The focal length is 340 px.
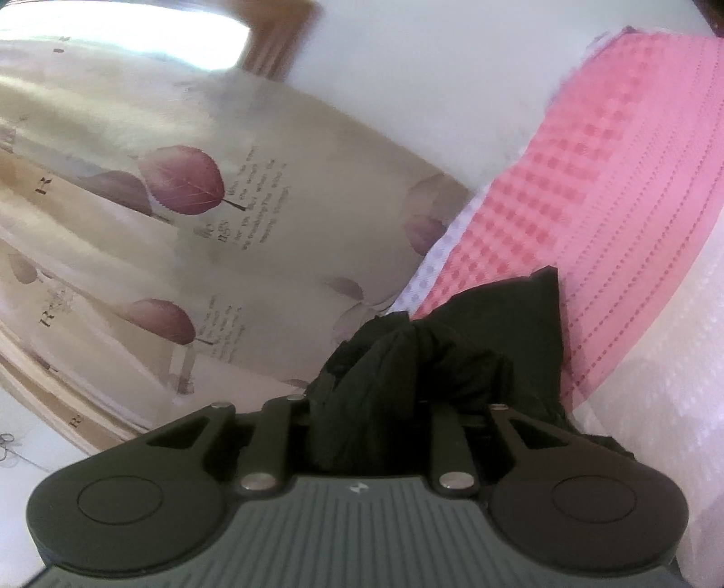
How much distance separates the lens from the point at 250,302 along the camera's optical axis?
53.8cm

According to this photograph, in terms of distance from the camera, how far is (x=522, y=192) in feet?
1.088

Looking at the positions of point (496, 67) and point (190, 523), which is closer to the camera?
point (190, 523)

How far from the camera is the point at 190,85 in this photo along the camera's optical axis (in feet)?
1.084

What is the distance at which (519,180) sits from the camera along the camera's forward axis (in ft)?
1.128

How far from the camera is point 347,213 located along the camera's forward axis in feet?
1.409

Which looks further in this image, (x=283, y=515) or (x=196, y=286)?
(x=196, y=286)

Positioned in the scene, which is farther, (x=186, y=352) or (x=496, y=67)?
(x=186, y=352)

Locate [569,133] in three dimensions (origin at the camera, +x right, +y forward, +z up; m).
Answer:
(0.224, 0.283, 0.188)

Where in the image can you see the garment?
(407,362)

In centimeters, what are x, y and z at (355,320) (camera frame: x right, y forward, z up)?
(-1.3, 56.8, -2.5)

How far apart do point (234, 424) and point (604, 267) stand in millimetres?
242

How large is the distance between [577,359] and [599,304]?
41mm

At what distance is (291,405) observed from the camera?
0.293ft

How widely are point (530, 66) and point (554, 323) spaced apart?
1.123 feet

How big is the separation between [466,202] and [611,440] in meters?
0.363

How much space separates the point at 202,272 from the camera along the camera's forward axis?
507 mm

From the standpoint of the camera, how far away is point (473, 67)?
0.324 meters
